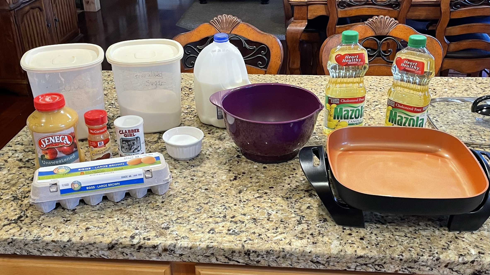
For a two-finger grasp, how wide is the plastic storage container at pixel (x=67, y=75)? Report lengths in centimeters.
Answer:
19.2 cm.
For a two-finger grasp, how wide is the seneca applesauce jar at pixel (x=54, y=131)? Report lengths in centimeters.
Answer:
10.0 cm.
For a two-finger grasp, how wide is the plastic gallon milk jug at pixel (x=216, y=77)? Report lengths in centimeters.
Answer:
14.5 cm.
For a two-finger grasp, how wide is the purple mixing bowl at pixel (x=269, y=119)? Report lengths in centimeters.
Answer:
25.7 cm.
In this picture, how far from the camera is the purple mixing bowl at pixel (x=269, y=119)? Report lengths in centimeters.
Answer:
168.3 cm.
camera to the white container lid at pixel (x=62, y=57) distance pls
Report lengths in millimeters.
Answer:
1611 mm.
